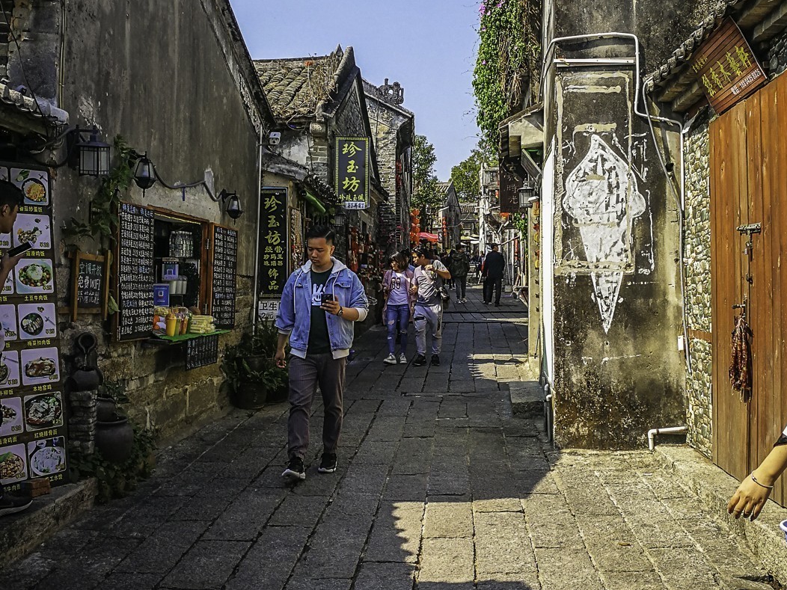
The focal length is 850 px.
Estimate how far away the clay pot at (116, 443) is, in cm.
634.4
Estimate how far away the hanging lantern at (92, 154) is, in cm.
629.3
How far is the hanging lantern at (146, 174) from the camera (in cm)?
734.0
